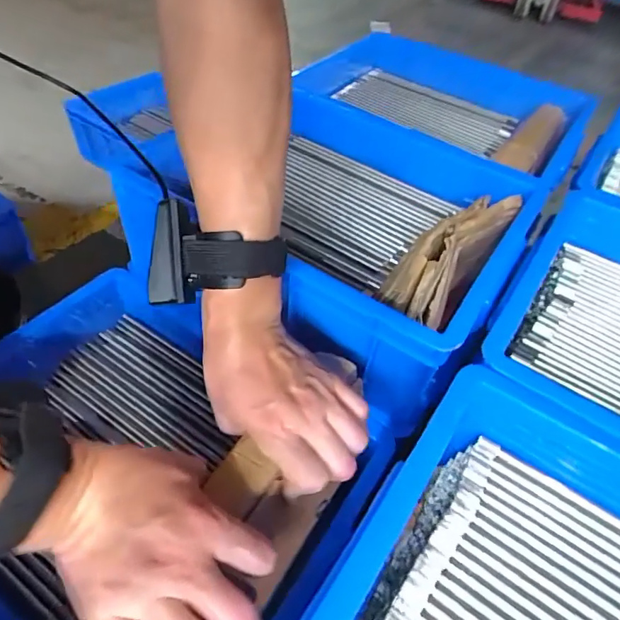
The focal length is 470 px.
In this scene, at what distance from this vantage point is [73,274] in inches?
32.52

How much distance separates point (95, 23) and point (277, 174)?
204.0cm

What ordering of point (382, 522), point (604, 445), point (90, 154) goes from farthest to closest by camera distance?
point (90, 154) → point (604, 445) → point (382, 522)

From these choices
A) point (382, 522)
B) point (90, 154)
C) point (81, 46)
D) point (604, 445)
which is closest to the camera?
point (382, 522)

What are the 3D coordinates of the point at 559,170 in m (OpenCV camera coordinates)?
(0.262, -0.146, 0.496)

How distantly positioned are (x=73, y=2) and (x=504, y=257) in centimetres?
216.5

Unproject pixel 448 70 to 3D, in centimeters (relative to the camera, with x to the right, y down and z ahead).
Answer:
(20.6, -35.6, 70.2)

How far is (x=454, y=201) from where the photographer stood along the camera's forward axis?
50.2cm

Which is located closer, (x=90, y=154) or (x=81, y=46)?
(x=90, y=154)

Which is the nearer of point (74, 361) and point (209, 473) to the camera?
point (209, 473)

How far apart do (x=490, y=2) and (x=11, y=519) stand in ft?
7.367

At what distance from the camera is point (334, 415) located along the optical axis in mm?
299

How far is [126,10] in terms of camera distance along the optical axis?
6.105ft

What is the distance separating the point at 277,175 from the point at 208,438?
9.63 inches

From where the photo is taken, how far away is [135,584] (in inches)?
8.83

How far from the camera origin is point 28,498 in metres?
0.212

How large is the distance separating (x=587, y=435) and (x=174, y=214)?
0.286 metres

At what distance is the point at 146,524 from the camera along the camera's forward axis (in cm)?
23.7

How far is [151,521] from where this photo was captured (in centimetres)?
23.8

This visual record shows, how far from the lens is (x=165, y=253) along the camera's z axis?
1.039 feet

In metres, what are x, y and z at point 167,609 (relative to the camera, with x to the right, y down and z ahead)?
(-0.066, 0.139, 0.220)

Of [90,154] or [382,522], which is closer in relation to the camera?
[382,522]
